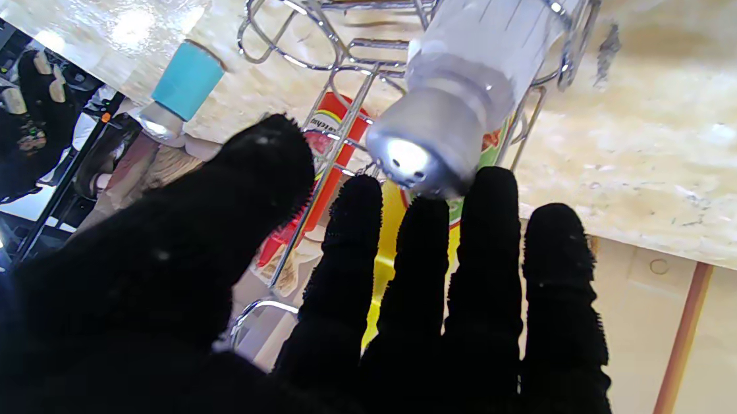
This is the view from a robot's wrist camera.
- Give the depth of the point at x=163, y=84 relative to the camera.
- 32.9 centimeters
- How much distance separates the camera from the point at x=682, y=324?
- 28.7 centimeters
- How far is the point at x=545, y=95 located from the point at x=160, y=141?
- 92.5 centimeters
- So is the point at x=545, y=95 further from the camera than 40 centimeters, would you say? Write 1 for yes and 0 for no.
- 0
